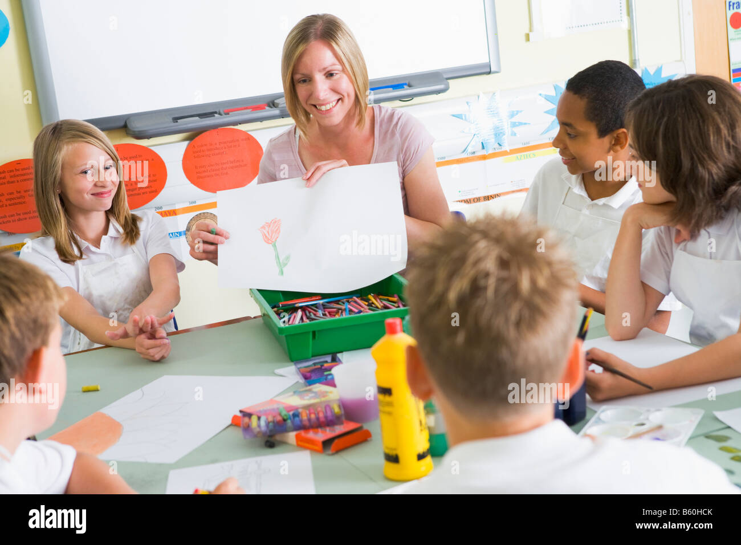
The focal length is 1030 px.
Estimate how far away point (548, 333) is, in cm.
122.7
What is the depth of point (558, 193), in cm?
249.1
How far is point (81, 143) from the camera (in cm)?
238.7
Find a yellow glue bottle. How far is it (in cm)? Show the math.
Location: (400, 409)
Endpoints: (388, 318), (410, 480)
Size in the image = sqrt((410 - 388)^2 + (480 - 318)^2) = 163 px
Physical size: about 23.1 cm
Distance = focal length * physical size / size in the image = 1030 * 23.1 / 163 = 146.0 cm
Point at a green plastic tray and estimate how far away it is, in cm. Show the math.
Location: (331, 328)
Endpoints: (267, 328), (408, 311)
Size in the image = sqrt((408 - 267)^2 + (328 - 311)^2) = 142 px
Physical size: about 26.1 cm
Distance = focal length * physical size / size in the image = 1030 * 26.1 / 142 = 189.3 cm
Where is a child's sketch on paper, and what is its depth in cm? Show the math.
Location: (182, 414)
Endpoints: (99, 456), (292, 378)
Size in the image = sqrt((292 - 99)^2 + (456 - 378)^2) = 208 px
Physical size: about 35.3 cm
Distance = focal length * physical size / size in the image = 1030 * 35.3 / 208 = 174.8 cm
